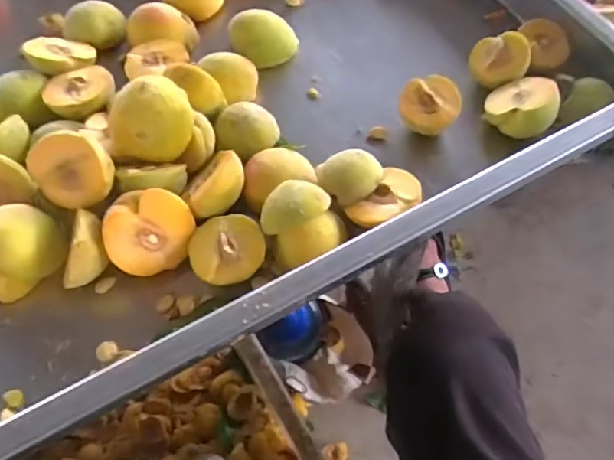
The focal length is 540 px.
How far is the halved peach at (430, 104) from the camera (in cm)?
50.0
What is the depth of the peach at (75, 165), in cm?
41.2
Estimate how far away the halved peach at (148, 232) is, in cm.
41.7
